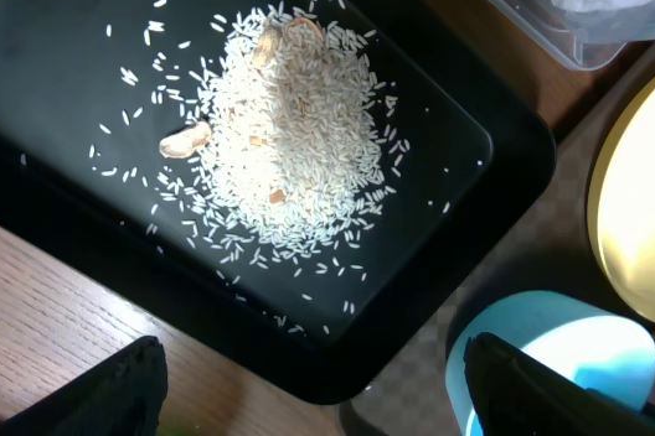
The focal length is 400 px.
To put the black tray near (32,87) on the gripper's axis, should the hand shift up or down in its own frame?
up
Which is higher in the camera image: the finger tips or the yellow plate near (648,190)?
the yellow plate near (648,190)
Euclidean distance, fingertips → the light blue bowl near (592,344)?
~0.196 meters
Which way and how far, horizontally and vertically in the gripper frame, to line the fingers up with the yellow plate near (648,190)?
0.206 meters right, 0.022 meters down
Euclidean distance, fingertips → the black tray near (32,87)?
~0.192 meters
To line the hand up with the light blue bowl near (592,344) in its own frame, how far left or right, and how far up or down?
0.151 meters right, 0.086 meters down
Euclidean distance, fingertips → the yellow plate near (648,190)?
~0.259 meters
